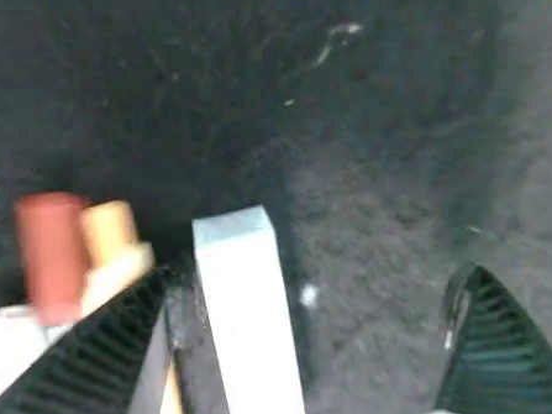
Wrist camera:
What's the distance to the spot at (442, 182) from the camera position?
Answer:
147 millimetres
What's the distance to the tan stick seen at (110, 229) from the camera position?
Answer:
123 millimetres
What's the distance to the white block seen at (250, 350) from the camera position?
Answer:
132 millimetres
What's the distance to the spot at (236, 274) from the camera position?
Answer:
124 millimetres
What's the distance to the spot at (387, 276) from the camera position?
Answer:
152 millimetres
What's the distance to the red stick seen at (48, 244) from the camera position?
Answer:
118 millimetres
